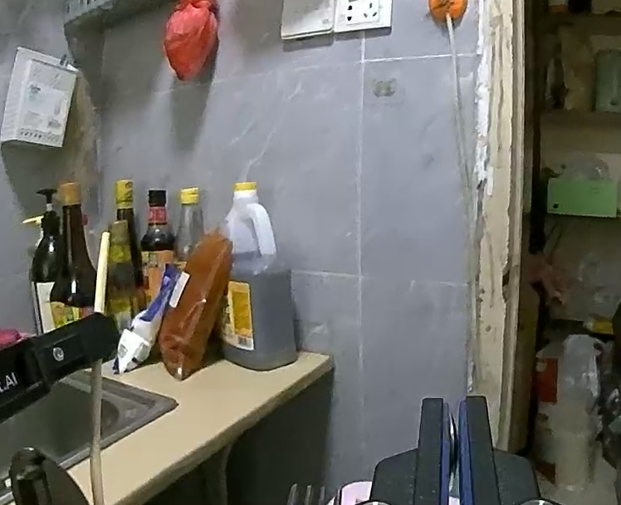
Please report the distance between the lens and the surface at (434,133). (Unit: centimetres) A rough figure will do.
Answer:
Roughly 63 centimetres from the viewpoint.
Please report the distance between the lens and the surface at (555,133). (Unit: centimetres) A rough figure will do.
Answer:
Roughly 170 centimetres from the viewpoint.
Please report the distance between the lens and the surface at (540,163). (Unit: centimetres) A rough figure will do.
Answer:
Roughly 171 centimetres from the viewpoint.
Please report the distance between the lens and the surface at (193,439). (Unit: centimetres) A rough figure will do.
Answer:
Roughly 50 centimetres from the viewpoint.
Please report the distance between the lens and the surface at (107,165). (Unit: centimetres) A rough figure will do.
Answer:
Roughly 94 centimetres from the viewpoint.
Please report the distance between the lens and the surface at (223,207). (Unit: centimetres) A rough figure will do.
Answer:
Roughly 80 centimetres from the viewpoint.
